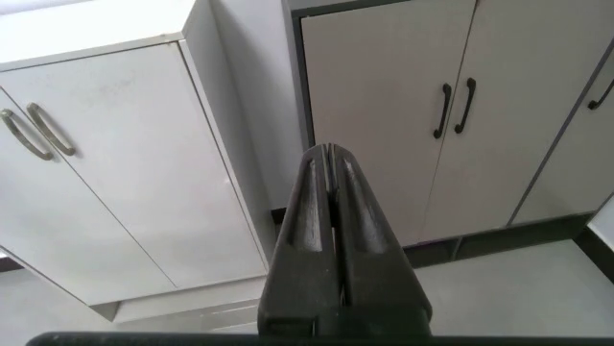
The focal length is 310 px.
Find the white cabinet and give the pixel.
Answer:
[126,173]

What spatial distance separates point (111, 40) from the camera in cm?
47.4

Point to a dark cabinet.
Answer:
[421,114]
